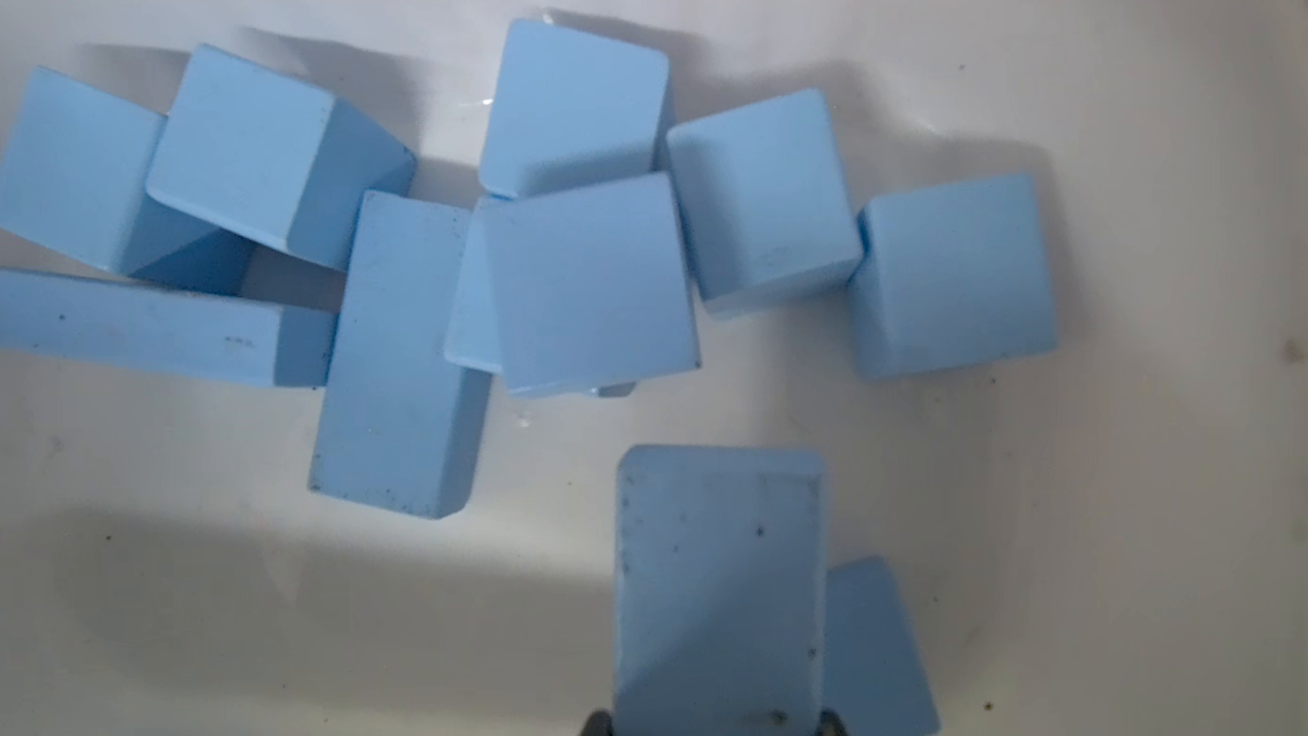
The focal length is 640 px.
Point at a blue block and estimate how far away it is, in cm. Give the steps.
Position in the image: (720, 512)
Edge pixels: (615, 678), (818, 684)
Span in the image = √((818 - 615)² + (684 - 678)²) = 203 px
Physical span ≈ 2.7 cm
Distance from the camera = focal length × physical span / span in the image = 640 × 2.7 / 203 = 8.5 cm
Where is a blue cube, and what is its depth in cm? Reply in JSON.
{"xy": [952, 300], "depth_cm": 11.2}
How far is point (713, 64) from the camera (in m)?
0.13
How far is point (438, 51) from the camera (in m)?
0.14
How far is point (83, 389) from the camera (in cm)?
15.1
